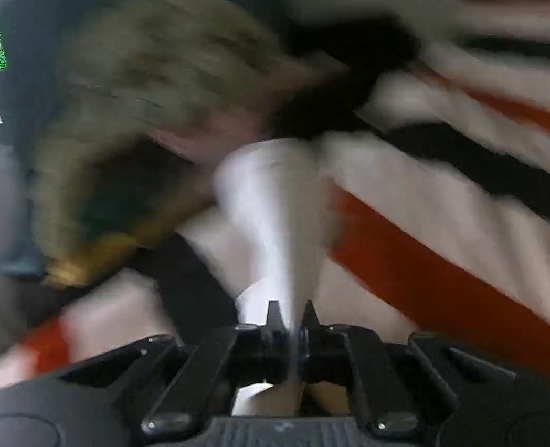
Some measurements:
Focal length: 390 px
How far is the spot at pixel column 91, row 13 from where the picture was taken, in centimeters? 122.4 centimeters
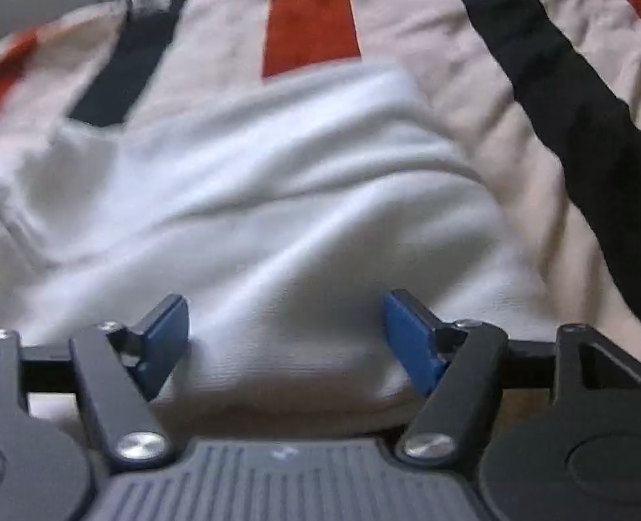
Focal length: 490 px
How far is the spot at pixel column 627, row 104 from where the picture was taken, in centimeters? 30.2 centimeters
